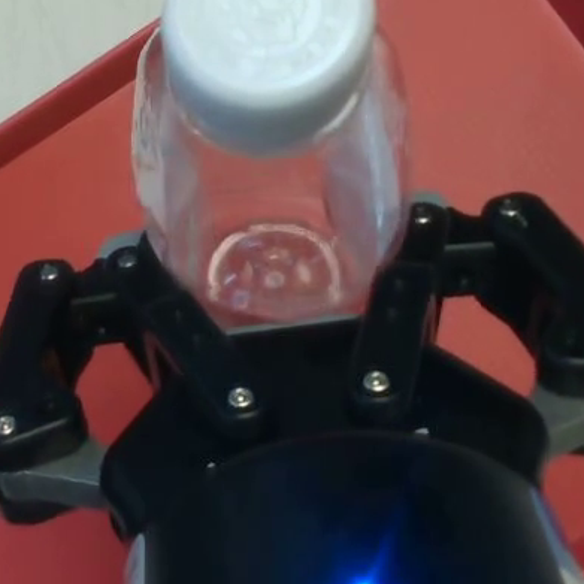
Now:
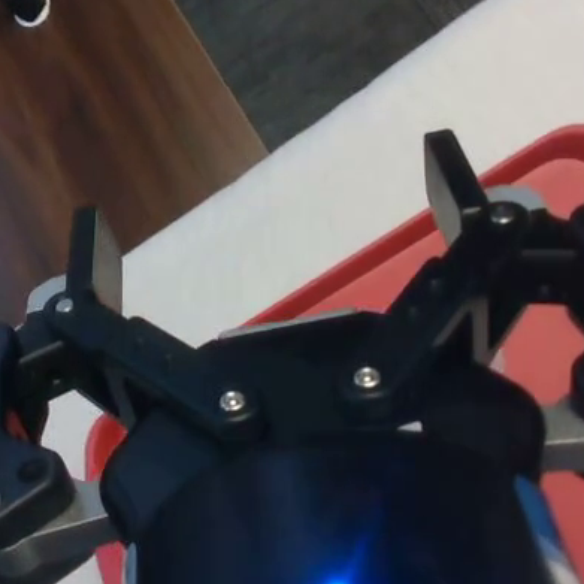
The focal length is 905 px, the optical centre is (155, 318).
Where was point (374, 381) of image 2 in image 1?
moved
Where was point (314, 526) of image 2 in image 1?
on the gripper
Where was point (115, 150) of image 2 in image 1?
out of view
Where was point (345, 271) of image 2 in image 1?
[137, 53]
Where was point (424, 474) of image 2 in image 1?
on the gripper
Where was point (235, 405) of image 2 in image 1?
moved
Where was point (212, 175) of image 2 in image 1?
out of view
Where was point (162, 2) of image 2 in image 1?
out of view
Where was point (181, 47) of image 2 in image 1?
out of view
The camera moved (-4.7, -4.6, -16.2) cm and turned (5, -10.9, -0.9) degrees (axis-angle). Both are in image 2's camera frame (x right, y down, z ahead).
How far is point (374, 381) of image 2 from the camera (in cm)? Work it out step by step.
Match in image 1: it moved, so can't triangulate
Estimated depth ~ 13.6 cm
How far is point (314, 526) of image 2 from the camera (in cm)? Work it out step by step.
Match in image 1: it moves with the camera, so can't triangulate
Estimated depth ~ 11.4 cm
